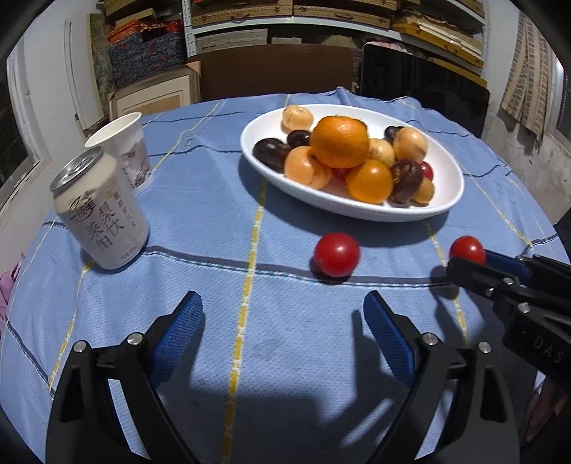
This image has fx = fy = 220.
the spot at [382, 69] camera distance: 85 inches
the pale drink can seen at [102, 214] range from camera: 4 inches
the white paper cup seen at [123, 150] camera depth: 7 inches
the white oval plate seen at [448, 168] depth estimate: 8 inches
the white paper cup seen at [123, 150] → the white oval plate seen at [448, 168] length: 14 inches
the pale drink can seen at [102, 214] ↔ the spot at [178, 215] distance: 3 inches
